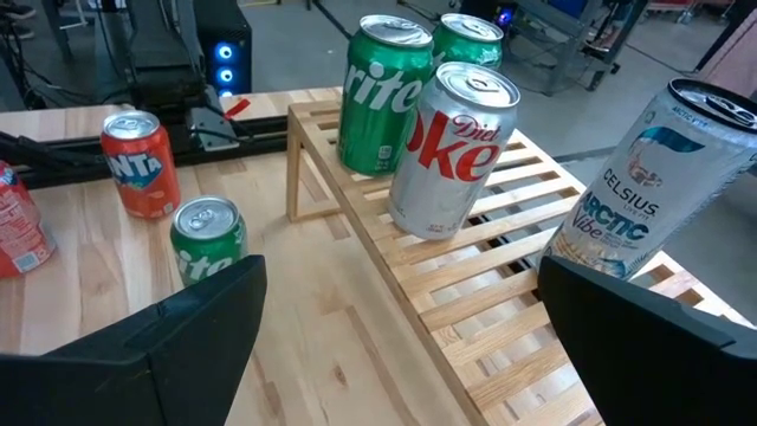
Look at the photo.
1. Which way, right or left, should you tell someone standing in front of the camera and facing it to turn so the silver can at [687, 147] is straight ahead?
[A] right [B] left
[B]
2. In a depth map where nearer surfaces are rendered brighter, which of the silver can at [687, 147] or the green can at [208, 230] would appear brighter?
[A] the silver can [B] the green can
[A]
3. Would the test x < width / 2 evaluate to true for the green can at [208, 230]?
[A] yes [B] no
[A]
4. Where, right or left, would the red soda can at [135, 141] be in a left-right mirrored copy of the picture?
[A] left [B] right
[B]
5. Suppose a radar at the camera lens pinged once. Would the echo off the silver can at [687, 147] arrive before the echo off the green can at [208, 230]?
[A] yes [B] no
[A]
6. To centre the red soda can at [135, 141] in the shot, which way should the camera pan, right or left?
[A] right [B] left
[B]
